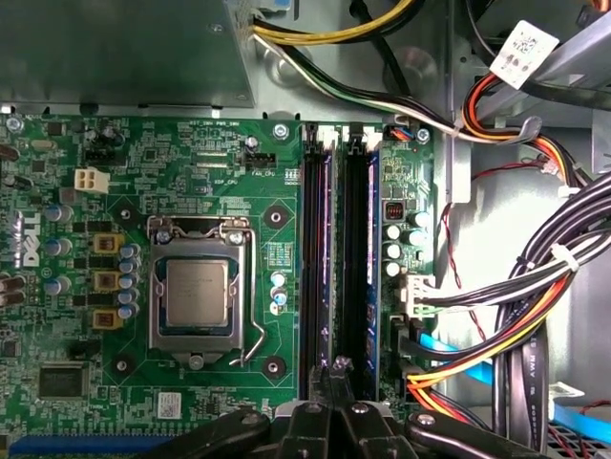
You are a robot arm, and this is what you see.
In this picture, how far from the camera is the green motherboard located at (192, 172) (millimetres)?
191
How far back from the lens is the processor socket located at (196, 292) (millimetres)?
184
Distance of the spot at (280, 386) from camera < 440 mm? Reply YES or NO.
YES
Camera-to-spot at (145, 102) range (millimetres)?
195
Tell me how far into the scene the spot at (564, 53) sits, measured from the camera. Answer in millimetres.
116
